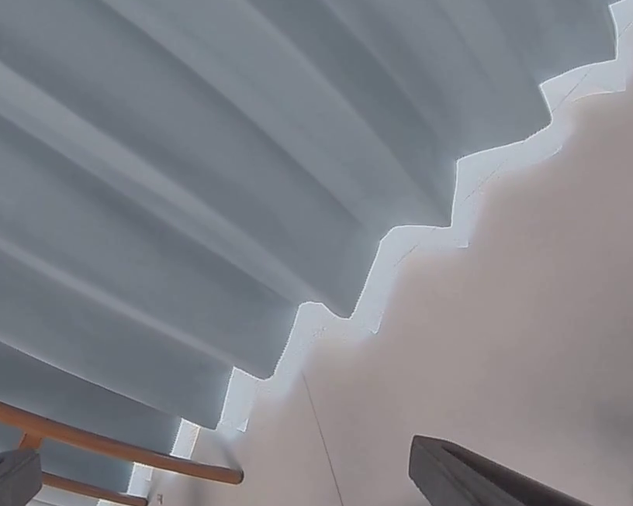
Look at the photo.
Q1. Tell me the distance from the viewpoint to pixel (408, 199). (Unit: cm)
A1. about 59.9 cm

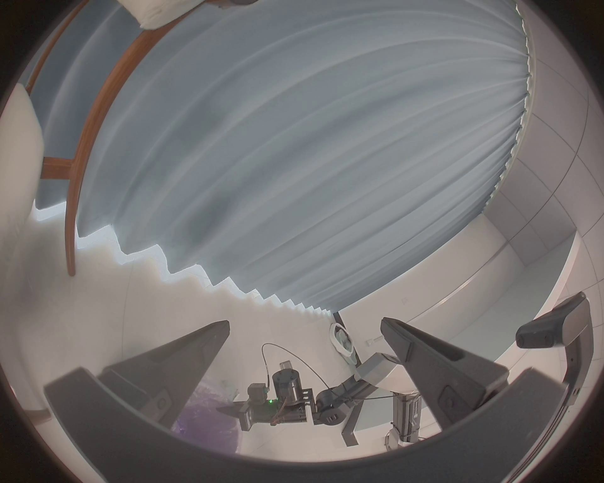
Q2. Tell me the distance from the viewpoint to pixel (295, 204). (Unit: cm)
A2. about 56.4 cm

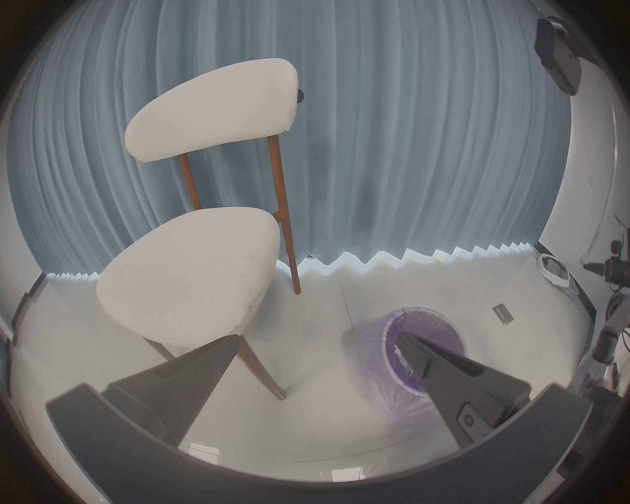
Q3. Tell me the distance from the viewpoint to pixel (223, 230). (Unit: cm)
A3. about 31.3 cm

